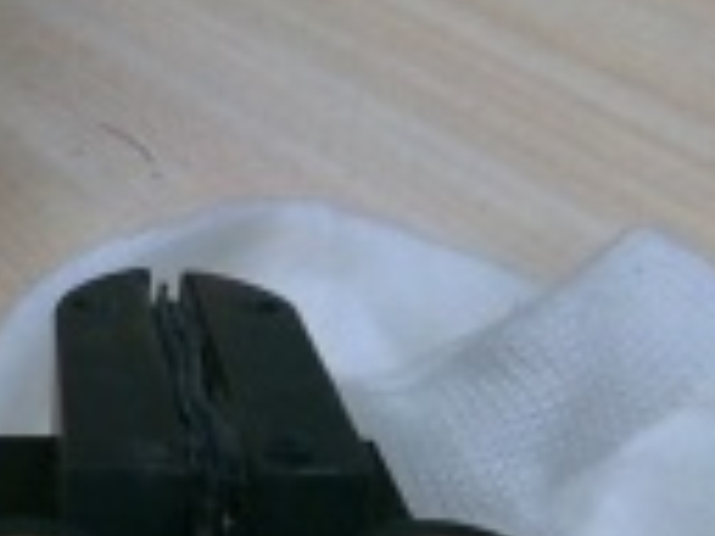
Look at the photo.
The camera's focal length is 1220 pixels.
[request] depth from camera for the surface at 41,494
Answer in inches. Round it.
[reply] 3 in
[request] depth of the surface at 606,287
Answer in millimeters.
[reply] 129 mm
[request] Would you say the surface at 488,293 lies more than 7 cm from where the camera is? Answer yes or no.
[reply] yes
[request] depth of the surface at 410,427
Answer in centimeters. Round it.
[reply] 11 cm
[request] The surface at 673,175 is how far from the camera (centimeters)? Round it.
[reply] 16 cm
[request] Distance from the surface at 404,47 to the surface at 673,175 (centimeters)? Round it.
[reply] 4 cm
